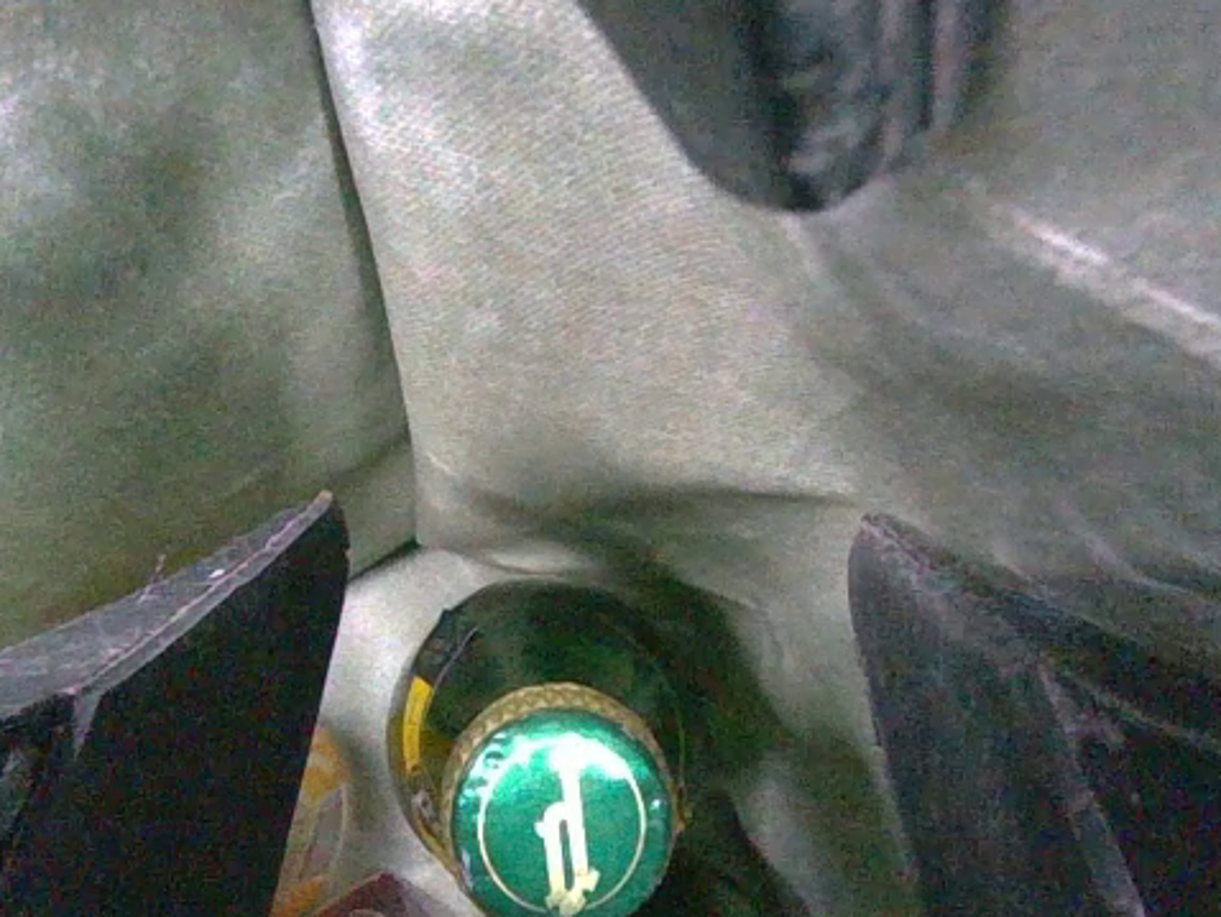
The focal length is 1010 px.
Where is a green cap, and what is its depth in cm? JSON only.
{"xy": [560, 795], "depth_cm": 10.8}
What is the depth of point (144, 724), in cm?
8.7
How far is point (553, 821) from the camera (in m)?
0.107
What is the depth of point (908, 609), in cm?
12.4
